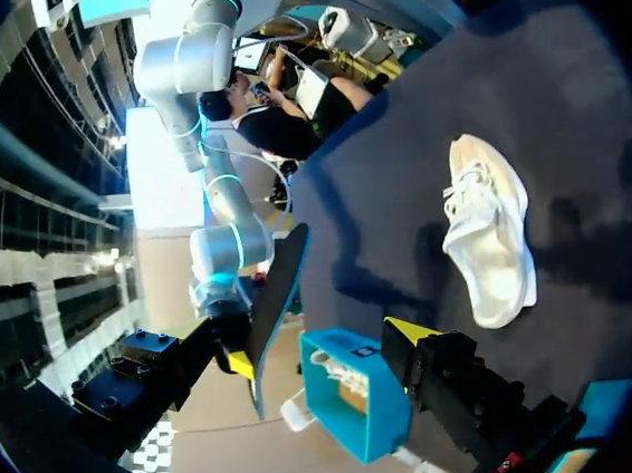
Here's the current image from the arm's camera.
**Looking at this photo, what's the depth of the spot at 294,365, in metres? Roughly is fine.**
It's 2.55 m away.

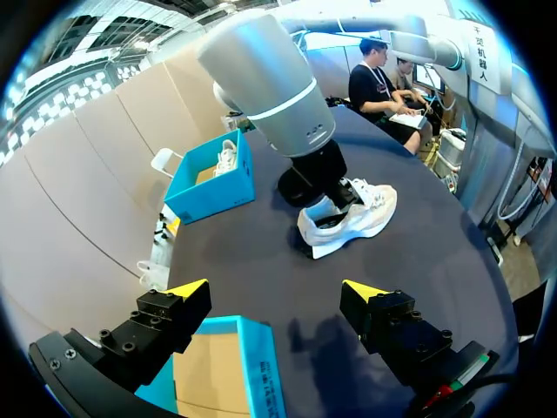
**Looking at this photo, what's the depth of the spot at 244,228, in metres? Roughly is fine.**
It's 0.56 m away.

